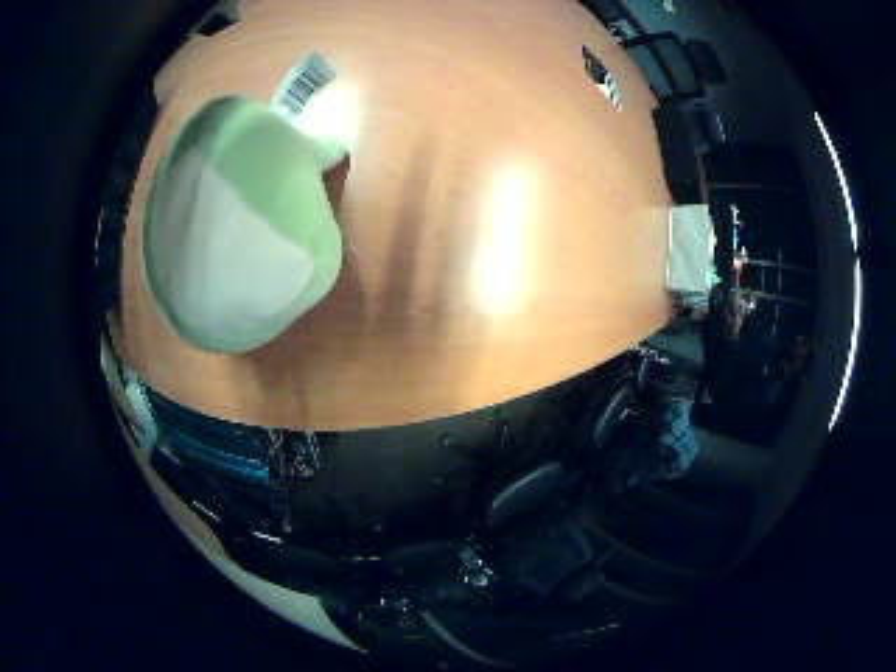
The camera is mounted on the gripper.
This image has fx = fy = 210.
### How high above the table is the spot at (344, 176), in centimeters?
0.0 cm.

